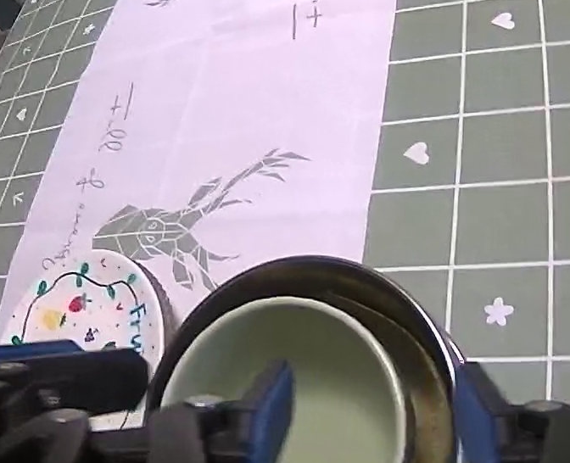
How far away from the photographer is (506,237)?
0.974ft

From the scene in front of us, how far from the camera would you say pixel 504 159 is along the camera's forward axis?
1.041ft

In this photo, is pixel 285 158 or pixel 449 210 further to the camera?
pixel 285 158

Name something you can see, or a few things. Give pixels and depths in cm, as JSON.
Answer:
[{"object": "fruit plate", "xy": [89, 315], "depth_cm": 37.5}]

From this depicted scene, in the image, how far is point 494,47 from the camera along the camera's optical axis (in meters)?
0.353

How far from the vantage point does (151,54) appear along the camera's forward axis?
1.658 feet

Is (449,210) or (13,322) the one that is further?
(13,322)

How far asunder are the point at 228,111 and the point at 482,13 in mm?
180

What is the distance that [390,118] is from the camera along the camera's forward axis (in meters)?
0.363

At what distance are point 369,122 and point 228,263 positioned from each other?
11.6cm

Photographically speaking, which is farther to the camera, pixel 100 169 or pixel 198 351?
pixel 100 169

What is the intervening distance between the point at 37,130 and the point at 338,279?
41.1cm

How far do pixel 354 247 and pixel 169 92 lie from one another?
215mm

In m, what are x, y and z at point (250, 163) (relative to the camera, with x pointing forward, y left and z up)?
(0.396, 0.022, 0.042)

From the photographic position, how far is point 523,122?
321 mm

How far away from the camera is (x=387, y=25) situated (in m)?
0.399

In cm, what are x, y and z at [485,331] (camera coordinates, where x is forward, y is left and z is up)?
(28.2, -9.2, -4.7)

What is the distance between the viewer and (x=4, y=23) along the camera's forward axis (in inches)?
75.75
